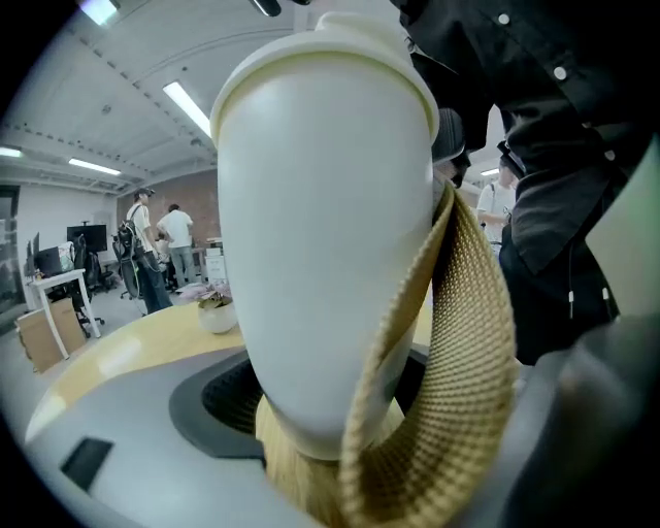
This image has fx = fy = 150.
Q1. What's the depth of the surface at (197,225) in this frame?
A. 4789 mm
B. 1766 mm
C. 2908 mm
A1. C

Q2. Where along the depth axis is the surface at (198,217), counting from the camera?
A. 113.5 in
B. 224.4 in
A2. A

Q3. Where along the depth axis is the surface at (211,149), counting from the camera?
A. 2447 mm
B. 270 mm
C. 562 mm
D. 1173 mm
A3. A

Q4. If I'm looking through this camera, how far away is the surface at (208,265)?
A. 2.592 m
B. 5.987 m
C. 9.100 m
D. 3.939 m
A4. A

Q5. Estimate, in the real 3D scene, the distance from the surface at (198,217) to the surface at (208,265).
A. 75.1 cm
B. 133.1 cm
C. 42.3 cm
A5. B

